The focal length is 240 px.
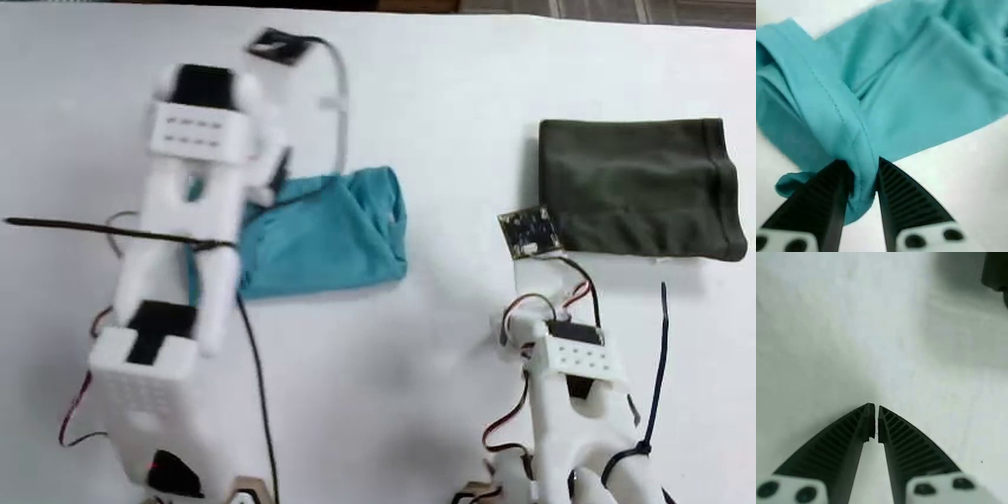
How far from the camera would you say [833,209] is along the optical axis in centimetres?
8.9

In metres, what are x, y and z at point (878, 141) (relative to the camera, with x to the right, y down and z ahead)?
(-0.003, 0.014, 0.213)

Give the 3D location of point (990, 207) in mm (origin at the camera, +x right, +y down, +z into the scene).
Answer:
(111, 84, 248)

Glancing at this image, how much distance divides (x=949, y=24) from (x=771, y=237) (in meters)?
0.187

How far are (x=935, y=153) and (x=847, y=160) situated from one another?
129 mm

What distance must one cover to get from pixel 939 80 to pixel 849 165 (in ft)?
0.403

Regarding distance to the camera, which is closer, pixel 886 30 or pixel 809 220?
pixel 809 220

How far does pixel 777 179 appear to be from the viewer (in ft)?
0.780

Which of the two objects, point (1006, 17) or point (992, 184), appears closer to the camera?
point (1006, 17)

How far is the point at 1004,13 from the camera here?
0.612 feet

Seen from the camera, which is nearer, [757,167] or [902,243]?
[902,243]

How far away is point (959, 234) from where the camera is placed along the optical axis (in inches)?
2.99

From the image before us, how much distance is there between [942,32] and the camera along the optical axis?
19.0 centimetres

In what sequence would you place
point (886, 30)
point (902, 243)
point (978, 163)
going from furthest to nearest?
point (978, 163), point (886, 30), point (902, 243)

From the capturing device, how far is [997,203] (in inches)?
9.72

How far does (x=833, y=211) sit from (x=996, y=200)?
0.213m

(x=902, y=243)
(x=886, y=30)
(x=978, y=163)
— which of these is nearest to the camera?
(x=902, y=243)

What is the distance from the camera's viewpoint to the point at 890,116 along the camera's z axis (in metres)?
0.212

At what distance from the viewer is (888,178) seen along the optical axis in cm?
10.7

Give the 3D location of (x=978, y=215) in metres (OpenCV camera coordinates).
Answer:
(0.100, 0.093, 0.252)

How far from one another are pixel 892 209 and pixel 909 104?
0.441 feet

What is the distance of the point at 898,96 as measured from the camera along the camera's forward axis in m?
0.208

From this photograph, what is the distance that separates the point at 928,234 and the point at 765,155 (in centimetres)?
20.1
